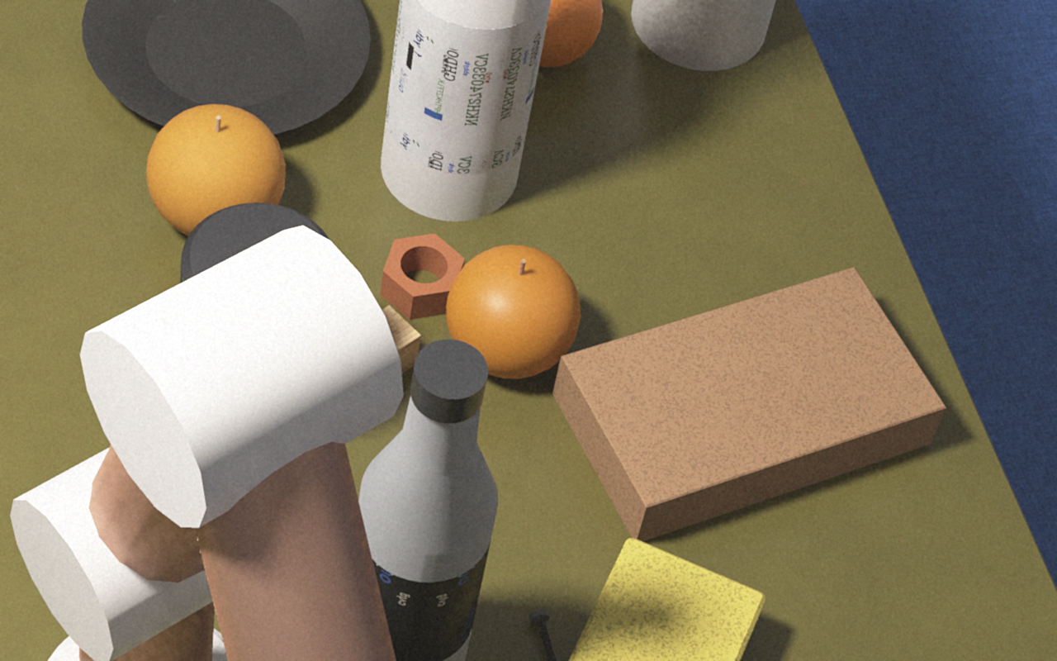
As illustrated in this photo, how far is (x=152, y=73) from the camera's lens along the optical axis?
138.2 centimetres

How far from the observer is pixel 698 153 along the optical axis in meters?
1.40

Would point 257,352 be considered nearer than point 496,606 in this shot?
Yes

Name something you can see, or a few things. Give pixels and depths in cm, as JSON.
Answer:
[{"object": "box", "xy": [746, 402], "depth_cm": 125.9}, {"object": "nut", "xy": [419, 259], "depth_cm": 132.1}]

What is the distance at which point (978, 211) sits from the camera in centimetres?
237.7

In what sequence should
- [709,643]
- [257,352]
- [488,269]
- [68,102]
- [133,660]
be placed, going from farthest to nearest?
[68,102] → [488,269] → [709,643] → [133,660] → [257,352]

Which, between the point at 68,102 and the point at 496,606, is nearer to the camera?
the point at 496,606

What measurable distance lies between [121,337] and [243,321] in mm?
39

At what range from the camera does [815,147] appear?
141.8 centimetres

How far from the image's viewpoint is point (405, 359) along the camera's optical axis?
1.28 m

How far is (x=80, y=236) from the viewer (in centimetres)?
131.3

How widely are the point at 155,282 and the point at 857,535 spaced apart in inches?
15.19

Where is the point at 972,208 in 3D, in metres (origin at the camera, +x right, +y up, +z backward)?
(0.424, 0.116, -2.378)

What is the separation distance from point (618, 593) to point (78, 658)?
0.25 metres

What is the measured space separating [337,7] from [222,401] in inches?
25.53

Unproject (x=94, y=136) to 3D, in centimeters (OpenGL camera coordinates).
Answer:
(-23.6, 10.5, -135.6)

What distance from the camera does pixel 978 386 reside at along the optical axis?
2250 millimetres

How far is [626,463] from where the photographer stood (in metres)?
1.23
